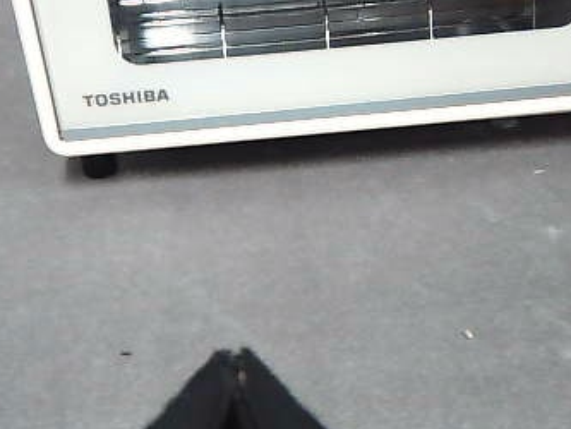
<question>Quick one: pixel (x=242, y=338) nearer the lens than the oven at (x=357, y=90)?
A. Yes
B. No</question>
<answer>A. Yes</answer>
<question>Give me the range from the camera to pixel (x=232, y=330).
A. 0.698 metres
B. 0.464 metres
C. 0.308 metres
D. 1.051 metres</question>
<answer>C. 0.308 metres</answer>
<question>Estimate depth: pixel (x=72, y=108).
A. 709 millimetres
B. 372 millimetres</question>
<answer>B. 372 millimetres</answer>
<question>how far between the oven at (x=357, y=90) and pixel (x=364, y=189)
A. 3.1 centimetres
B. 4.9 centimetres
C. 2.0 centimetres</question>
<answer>B. 4.9 centimetres</answer>
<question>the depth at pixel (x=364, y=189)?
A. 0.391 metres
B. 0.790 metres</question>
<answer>A. 0.391 metres</answer>
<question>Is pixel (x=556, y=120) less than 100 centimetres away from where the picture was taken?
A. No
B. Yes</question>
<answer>B. Yes</answer>
